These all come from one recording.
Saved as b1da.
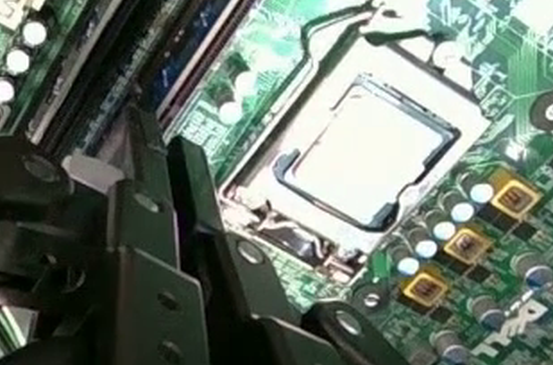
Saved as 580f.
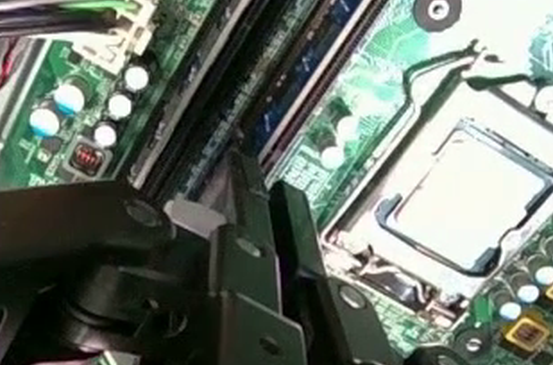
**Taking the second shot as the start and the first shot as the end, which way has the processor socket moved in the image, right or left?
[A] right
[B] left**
[B] left

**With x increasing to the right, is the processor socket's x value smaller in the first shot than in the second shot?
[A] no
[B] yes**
[B] yes

